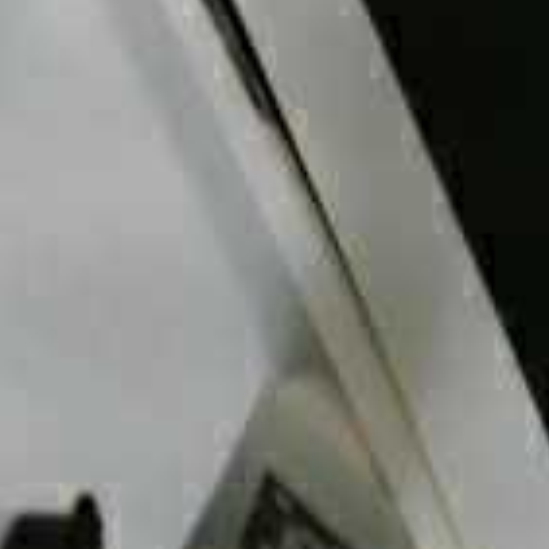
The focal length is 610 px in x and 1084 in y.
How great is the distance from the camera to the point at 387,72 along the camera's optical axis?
0.386 ft

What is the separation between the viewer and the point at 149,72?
150 millimetres

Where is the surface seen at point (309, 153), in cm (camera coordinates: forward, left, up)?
(12.1, -0.7, 1.3)

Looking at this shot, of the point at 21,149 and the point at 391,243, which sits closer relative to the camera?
the point at 391,243

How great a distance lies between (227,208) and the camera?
0.148m

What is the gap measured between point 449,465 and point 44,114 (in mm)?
106

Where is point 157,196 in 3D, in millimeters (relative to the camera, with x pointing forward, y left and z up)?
(151, 28, 11)

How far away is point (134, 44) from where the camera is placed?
150 mm

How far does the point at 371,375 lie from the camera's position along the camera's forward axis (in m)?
0.122

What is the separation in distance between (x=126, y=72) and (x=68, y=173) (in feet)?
0.066

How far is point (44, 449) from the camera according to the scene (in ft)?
0.518

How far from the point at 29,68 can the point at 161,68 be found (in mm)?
33

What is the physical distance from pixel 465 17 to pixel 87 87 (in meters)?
0.091

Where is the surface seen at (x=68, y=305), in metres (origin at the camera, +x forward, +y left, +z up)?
(0.155, 0.050, -0.004)

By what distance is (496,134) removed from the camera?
0.141 metres

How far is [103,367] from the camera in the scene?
15.5 cm

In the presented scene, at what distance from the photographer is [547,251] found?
141 millimetres

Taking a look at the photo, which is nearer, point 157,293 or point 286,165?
point 286,165

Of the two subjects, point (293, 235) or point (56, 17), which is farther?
point (56, 17)

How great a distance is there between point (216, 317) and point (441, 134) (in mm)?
59

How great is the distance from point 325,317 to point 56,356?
7.2 cm
